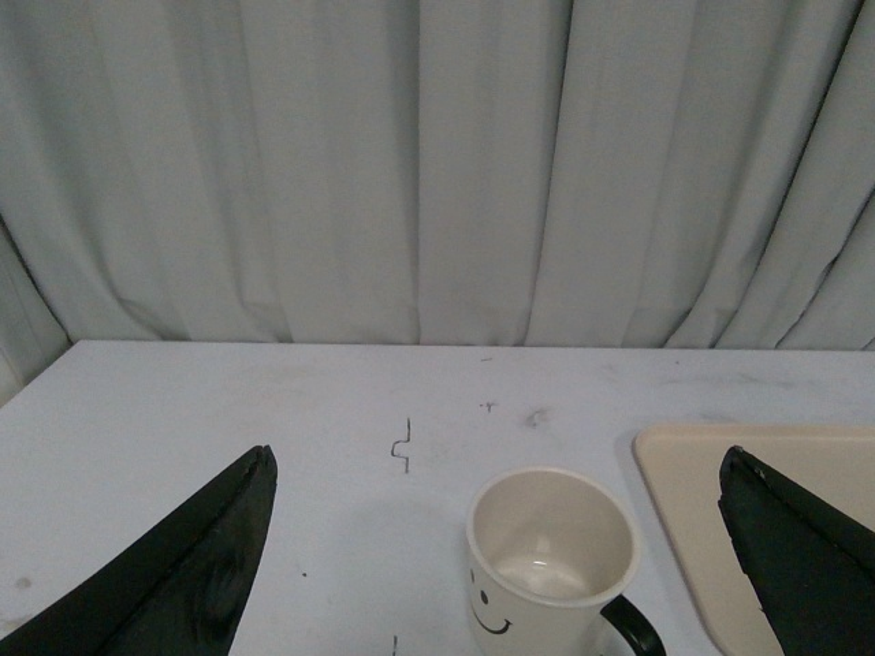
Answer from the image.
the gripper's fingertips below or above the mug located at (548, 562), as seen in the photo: Above
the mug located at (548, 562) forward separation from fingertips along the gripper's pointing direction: 17 centimeters
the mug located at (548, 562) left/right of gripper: Right
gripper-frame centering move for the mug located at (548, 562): Right 7 centimeters, down 26 centimeters
